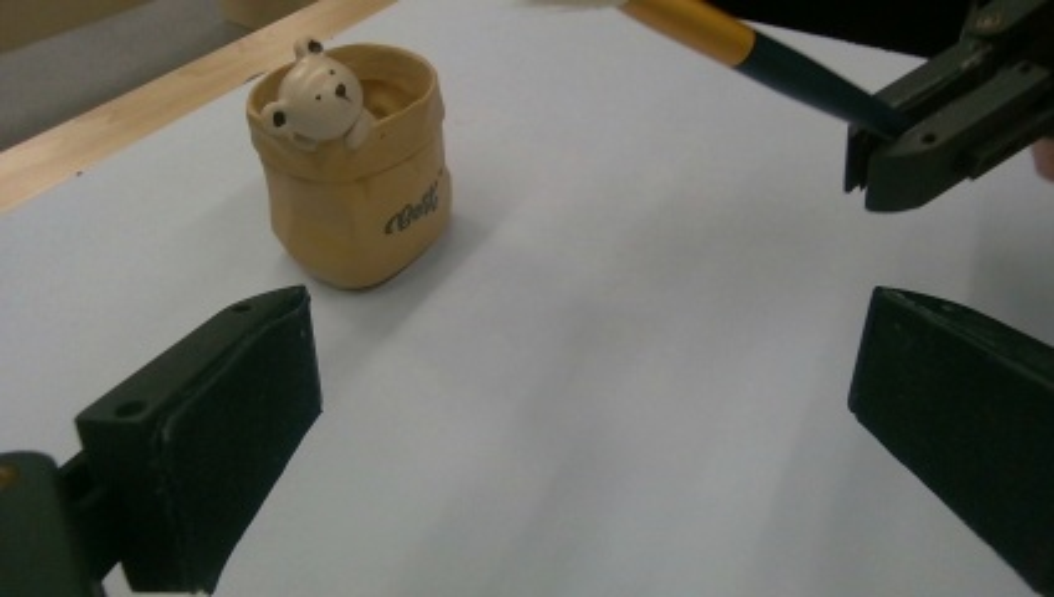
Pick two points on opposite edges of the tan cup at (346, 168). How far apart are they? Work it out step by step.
True size: about 7.2 cm
Edge pixels: (269, 185), (442, 148)
Apparent size = sqrt((442 - 269)^2 + (185 - 148)^2) = 177 px
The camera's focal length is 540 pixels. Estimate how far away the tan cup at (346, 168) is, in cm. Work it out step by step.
Depth = focal length * true size / apparent size = 540 * 7.2 / 177 = 22.0 cm
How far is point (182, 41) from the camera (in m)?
1.910
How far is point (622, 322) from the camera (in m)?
0.239
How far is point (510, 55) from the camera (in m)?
0.398
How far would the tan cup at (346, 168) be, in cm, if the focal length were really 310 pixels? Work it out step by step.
Depth = focal length * true size / apparent size = 310 * 7.2 / 177 = 12.6 cm
